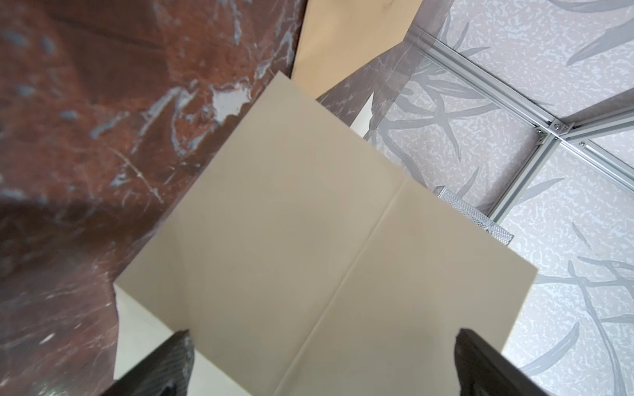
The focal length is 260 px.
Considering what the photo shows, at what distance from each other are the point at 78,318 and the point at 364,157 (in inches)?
4.99

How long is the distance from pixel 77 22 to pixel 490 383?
12.5cm

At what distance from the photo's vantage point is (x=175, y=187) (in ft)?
0.338

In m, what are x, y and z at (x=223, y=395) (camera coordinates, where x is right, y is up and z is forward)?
(-0.039, -0.077, 0.111)

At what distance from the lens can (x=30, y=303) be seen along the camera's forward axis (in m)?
0.078

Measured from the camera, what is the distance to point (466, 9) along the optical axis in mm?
528

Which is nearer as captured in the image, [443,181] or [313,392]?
[313,392]

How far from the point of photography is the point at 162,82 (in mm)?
71

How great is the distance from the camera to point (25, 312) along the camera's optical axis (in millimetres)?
78

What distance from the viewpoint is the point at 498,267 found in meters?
0.114

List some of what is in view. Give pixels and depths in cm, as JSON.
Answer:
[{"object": "letter paper", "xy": [314, 253], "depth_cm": 10.8}]

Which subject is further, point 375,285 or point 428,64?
point 428,64

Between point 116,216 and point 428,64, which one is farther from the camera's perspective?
point 428,64

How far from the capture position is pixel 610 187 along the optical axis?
62.7 cm

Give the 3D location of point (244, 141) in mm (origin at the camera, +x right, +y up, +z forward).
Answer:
(-31, 23, 113)

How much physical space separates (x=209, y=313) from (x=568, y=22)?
64.7 cm

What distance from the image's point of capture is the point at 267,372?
0.100 meters
